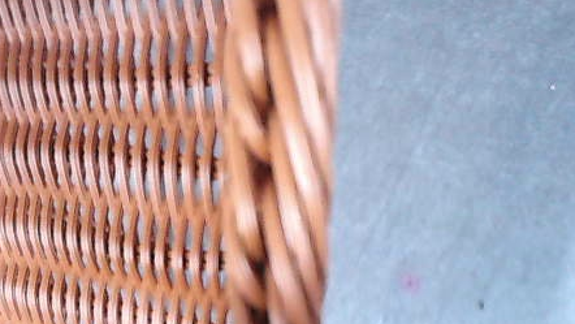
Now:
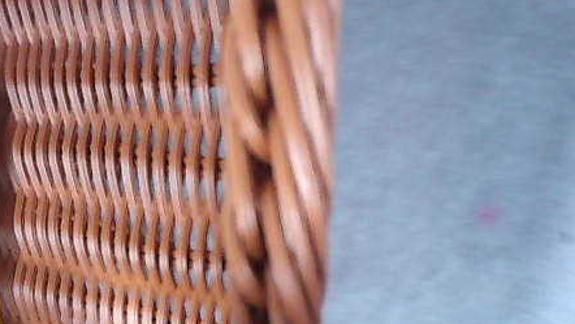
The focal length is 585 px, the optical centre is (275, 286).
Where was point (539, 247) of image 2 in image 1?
[454, 313]
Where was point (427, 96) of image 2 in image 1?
[350, 175]
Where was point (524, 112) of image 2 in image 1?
[436, 191]
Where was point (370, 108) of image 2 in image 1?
hidden
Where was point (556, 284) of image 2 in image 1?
out of view
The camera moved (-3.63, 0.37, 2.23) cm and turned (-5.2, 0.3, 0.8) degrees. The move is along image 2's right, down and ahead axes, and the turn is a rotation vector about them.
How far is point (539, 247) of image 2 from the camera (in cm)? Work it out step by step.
Same point in image 1: (454, 313)
Lens distortion: small
Without the rotation = (454, 313) rotated by (5.2, -0.3, -0.8) degrees = (451, 257)
Shift in x = 451 - 539 = -88 px
Pixels from centre = 451 - 275 = 176 px
Depth = (focal length * move right - pixels from centre * move ahead) / shift = (585 * (-3.63) - 176 * 2.23) / (-88) = (-2123.55 - 392.48) / (-88) = -2516.03 / (-88) = 28.6 cm
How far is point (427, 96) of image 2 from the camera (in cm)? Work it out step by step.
Same point in image 1: (350, 175)
Lens distortion: small
Without the rotation = (350, 175) rotated by (5.2, -0.3, -0.8) degrees = (347, 118)
Shift in x = 347 - 427 = -80 px
Pixels from centre = 347 - 275 = 72 px
Depth = (focal length * move right - pixels from centre * move ahead) / shift = (585 * (-3.63) - 72 * 2.23) / (-80) = (-2123.55 - 160.56) / (-80) = -2284.11 / (-80) = 28.6 cm
